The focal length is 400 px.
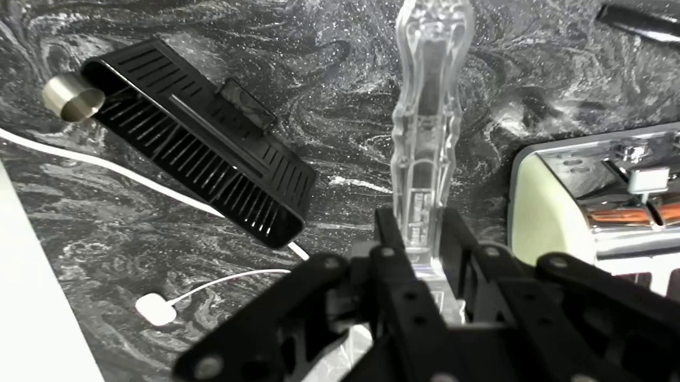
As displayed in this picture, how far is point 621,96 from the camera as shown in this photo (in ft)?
1.496

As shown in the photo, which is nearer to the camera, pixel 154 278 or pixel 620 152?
pixel 620 152

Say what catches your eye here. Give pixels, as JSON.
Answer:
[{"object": "cake slicer", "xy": [429, 121]}]

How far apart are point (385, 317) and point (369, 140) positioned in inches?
16.54

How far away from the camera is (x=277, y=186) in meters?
0.438

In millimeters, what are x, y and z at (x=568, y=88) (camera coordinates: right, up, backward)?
(263, 118, -455)

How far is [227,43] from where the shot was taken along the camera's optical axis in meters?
0.455

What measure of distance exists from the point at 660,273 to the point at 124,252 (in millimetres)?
691

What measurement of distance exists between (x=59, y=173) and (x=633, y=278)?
2.312 ft

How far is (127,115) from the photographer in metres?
0.418

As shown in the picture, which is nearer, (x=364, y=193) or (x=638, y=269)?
(x=638, y=269)

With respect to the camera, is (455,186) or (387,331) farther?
(455,186)

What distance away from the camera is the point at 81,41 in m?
0.468

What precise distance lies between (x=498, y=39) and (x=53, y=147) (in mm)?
583

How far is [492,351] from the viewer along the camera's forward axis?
0.087 metres

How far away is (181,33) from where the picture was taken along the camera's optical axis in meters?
0.455

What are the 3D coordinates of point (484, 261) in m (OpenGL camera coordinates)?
(0.045, -0.022, -0.123)

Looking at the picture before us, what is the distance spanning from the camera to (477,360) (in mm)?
85
